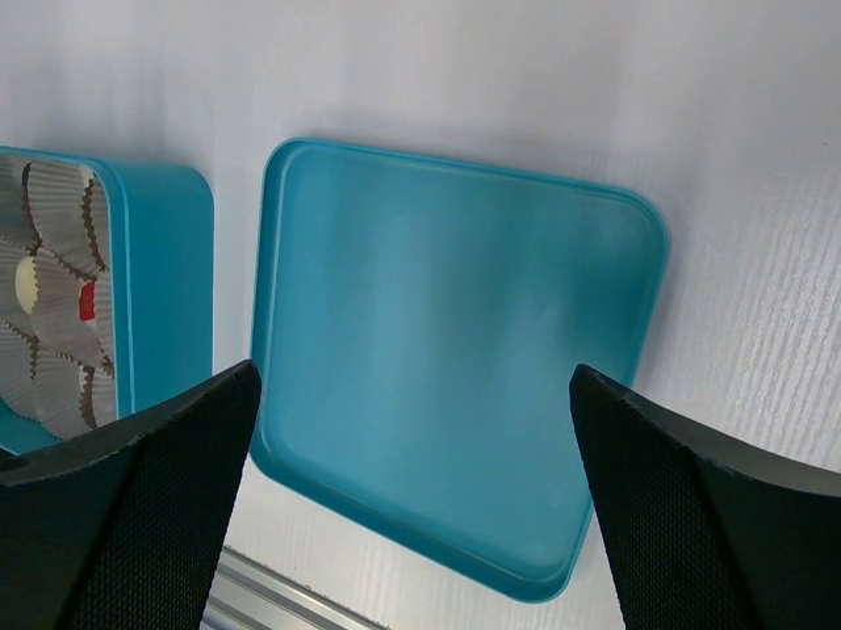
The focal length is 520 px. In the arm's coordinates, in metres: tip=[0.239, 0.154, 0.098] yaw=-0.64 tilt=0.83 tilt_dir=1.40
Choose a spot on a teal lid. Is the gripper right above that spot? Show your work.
Teal lid: pixel (447, 356)
Going straight down, the gripper lands at: (501, 330)
Gap right in the image ≈ -0.026 m
Gap up in the image ≈ -0.014 m
Image right, in the arm's axes = (cos(yaw), sin(yaw)) = (cos(-0.64), sin(-0.64)) = (0.802, -0.597)
Image up, in the arm's axes = (-sin(yaw), cos(yaw)) = (0.597, 0.802)
Move = gap right × image right + gap up × image up = -0.026 × (0.802, -0.597) + (-0.014) × (0.597, 0.802) = (-0.029, 0.004) m
Target = tip + move = (0.239, 0.154) + (-0.029, 0.004) = (0.210, 0.158) m
Length of the move = √((-0.029)² + 0.004²) = 0.029 m
Lined up (within 0.02 m)? 0.029 ≥ 0.02, so no
